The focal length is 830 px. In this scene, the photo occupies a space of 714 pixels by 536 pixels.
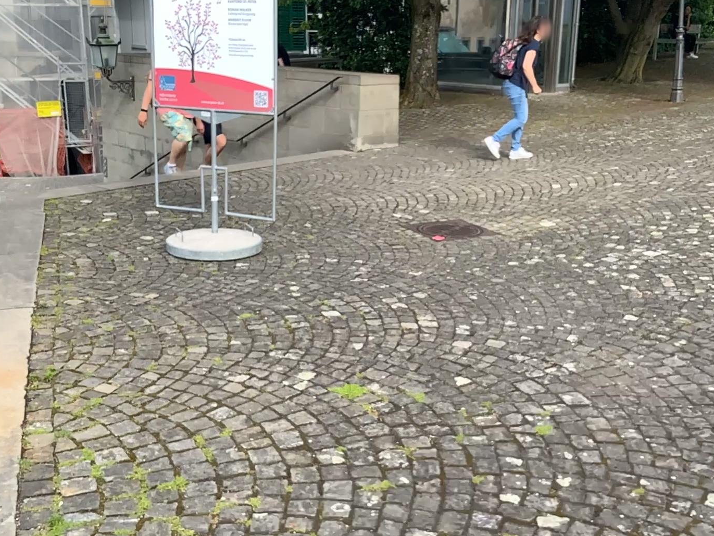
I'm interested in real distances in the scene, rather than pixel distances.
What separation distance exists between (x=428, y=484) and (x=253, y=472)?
1.90 feet

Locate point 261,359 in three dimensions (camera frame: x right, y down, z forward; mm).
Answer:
(-424, 403, 3725)

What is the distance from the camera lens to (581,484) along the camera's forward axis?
274 cm

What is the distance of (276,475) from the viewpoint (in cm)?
276

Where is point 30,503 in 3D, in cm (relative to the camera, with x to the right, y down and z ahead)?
(-99, 71, 258)

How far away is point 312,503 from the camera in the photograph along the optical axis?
2.61 m

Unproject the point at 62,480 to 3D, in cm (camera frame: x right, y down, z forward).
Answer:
(-94, 68, 271)

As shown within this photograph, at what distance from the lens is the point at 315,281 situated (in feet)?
16.1

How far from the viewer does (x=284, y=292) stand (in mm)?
4693

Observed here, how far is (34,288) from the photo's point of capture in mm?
4802

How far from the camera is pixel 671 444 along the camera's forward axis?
2.99 meters

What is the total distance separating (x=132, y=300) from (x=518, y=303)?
2.10 meters

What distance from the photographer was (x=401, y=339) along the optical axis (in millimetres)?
4014

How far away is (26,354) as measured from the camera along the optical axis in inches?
146
